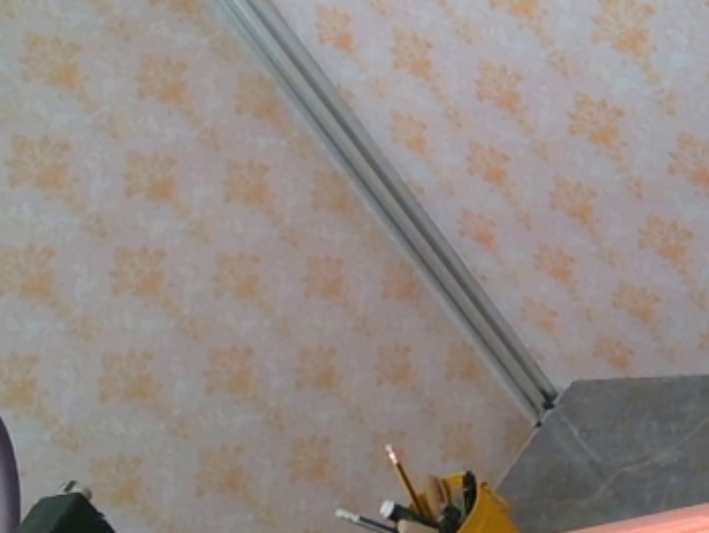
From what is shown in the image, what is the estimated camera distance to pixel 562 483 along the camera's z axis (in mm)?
754

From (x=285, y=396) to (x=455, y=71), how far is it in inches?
14.08

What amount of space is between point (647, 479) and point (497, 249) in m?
0.297

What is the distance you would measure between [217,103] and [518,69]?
311 millimetres

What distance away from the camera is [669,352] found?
0.763 metres

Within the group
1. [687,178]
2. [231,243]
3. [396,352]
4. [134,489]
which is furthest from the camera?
[396,352]

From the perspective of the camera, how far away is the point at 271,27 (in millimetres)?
845

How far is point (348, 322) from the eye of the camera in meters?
0.859

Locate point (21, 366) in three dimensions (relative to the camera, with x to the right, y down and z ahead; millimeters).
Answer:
(-276, 86, 701)

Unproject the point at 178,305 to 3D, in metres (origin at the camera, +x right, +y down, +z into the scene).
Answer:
(-0.163, 0.039, 0.775)

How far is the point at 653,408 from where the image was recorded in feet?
2.479

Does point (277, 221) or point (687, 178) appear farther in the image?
point (277, 221)

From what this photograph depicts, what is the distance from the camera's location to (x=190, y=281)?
30.87 inches

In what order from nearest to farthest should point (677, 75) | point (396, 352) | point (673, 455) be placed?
point (677, 75), point (673, 455), point (396, 352)

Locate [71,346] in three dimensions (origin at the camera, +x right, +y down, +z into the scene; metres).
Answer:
(-0.242, 0.071, 0.723)

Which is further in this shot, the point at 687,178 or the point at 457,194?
the point at 457,194

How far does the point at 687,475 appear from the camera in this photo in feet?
2.106

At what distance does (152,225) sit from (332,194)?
19.5 centimetres

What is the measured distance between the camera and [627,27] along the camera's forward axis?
57.8cm

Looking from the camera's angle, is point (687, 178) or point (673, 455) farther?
point (673, 455)

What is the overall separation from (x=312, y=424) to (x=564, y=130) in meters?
0.388

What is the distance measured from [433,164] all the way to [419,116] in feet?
0.189

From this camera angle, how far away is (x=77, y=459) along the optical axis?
2.326 feet
